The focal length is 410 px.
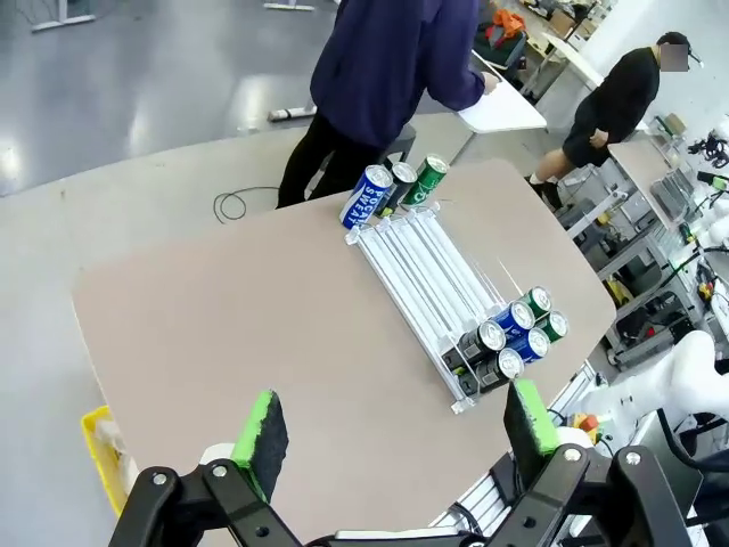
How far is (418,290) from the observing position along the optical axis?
0.77m

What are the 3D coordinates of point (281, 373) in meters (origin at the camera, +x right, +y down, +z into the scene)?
(-0.122, 0.139, 0.595)

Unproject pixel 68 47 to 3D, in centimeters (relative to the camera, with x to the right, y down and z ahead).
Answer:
(-189.6, -149.0, 185.2)

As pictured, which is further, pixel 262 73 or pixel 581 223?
pixel 262 73

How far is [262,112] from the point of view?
2186mm

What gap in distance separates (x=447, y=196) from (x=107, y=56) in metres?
2.35

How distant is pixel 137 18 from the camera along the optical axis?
7.251 feet

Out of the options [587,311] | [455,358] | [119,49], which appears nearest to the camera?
[455,358]

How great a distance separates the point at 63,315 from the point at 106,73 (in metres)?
1.52

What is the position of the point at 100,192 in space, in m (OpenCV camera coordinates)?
(-1.162, -0.385, 1.540)

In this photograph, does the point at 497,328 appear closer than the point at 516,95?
Yes

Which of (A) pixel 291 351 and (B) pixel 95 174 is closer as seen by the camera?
(A) pixel 291 351

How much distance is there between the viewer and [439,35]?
2.770ft

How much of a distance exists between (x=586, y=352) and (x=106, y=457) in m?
1.40

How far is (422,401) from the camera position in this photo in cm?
66.4

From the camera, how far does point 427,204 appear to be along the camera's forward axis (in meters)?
0.91

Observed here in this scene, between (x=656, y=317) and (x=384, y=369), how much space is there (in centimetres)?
268.9

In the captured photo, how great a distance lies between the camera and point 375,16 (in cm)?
86.9

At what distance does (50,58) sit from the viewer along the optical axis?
5.748ft

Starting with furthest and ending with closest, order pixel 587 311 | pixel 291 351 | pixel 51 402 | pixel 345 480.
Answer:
pixel 51 402 → pixel 587 311 → pixel 291 351 → pixel 345 480

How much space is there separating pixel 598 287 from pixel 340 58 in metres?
0.97

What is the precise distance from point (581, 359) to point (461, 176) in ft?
1.81

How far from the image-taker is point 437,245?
850 mm
